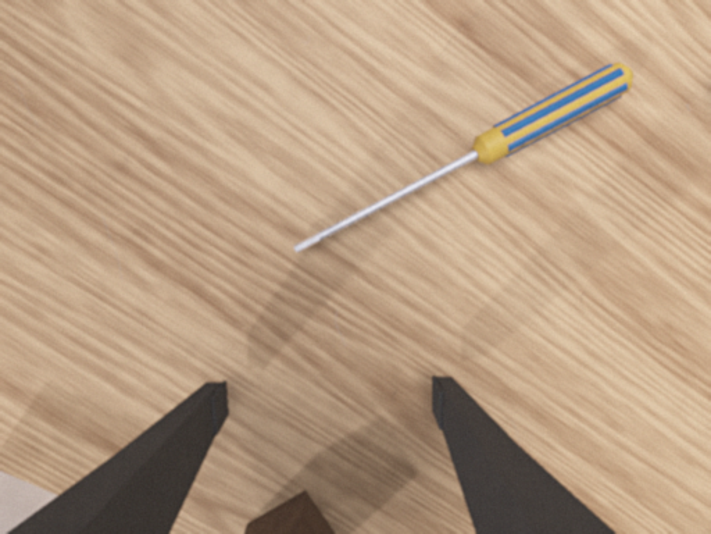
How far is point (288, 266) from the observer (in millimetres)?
173

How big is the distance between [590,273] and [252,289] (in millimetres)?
137

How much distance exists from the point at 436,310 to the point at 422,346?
0.64 inches

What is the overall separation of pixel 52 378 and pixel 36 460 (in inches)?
1.48

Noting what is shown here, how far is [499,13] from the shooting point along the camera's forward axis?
0.527ft

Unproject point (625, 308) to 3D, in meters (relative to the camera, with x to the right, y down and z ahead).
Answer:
(0.111, 0.017, 0.179)

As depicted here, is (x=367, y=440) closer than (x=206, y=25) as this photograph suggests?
No

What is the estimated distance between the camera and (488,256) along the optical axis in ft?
0.573

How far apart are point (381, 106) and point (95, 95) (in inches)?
4.19

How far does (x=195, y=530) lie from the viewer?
19.0 cm

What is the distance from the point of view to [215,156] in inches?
6.55

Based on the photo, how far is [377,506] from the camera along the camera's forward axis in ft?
0.624

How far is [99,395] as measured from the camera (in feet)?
0.590

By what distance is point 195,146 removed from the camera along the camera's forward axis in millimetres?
166

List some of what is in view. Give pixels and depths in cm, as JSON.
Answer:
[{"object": "screwdriver", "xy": [514, 134], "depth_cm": 15.6}]

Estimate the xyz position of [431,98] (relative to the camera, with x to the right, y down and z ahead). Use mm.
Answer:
(29, -64, 165)

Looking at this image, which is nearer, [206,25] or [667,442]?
[206,25]
